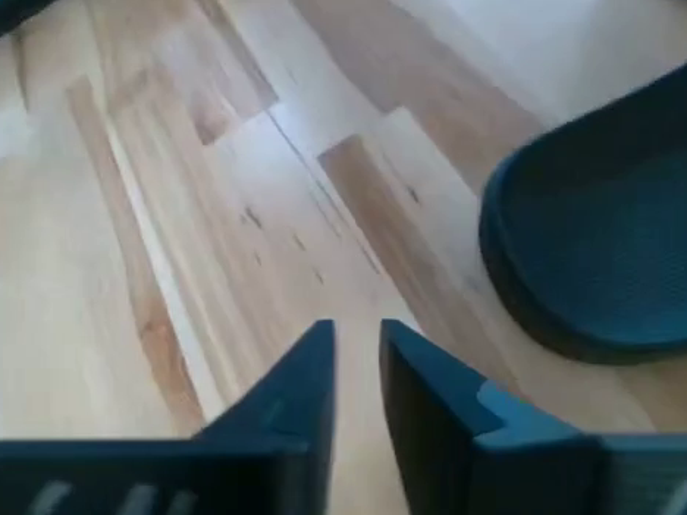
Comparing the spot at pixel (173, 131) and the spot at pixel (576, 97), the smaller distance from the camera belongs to the spot at pixel (576, 97).
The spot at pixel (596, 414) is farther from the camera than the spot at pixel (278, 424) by 3.2 inches.
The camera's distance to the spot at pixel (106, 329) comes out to 7.6 inches.
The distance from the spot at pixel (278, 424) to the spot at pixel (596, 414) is 4.7 inches.
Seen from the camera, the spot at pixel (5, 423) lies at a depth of 7.4 inches.
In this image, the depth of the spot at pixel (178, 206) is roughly 8.1 inches.
